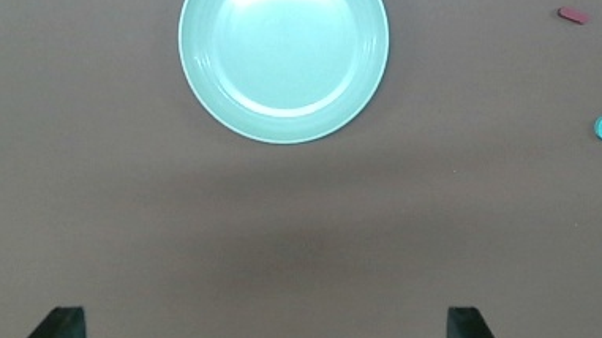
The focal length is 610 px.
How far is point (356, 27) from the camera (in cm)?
59.1
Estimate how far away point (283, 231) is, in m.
0.618
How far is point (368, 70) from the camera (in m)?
0.585
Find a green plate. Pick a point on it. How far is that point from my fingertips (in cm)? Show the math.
Where the fingertips would meet: pixel (268, 320), depth ≈ 16.4 cm
Green plate: pixel (282, 22), depth ≈ 59.2 cm
Ahead = object depth − fingertip depth = 59.2 − 16.4 = 42.8 cm
Right of the fingertips ≈ -1.3 cm
Down from the fingertips ≈ -12.6 cm
Total distance = √(ahead² + right² + down²) = √(42.8² + (-1.3)² + (-12.6)²) = 44.6 cm
